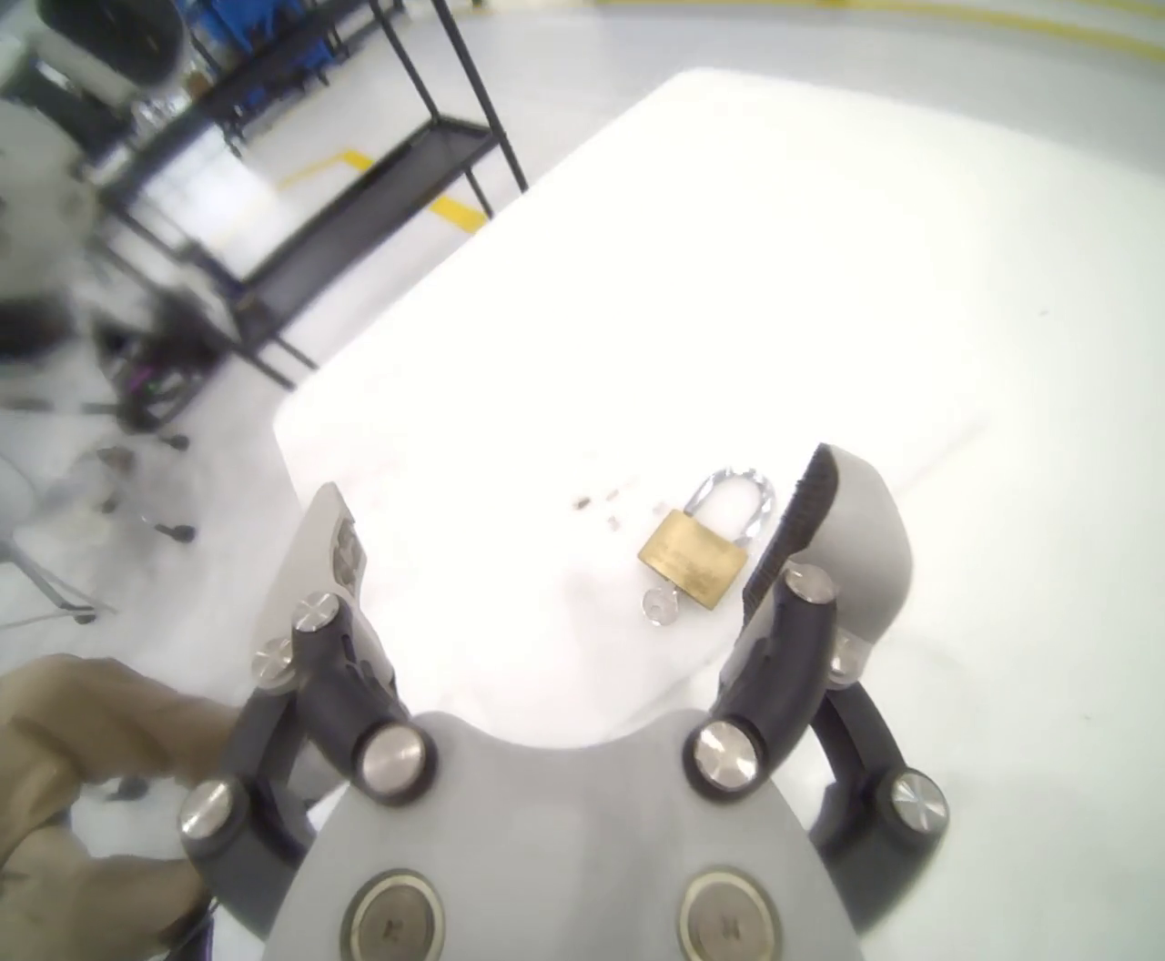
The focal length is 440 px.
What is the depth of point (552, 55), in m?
2.107
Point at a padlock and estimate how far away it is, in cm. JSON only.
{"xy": [689, 555], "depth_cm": 21.7}
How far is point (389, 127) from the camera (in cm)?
223.0
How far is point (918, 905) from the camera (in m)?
0.148
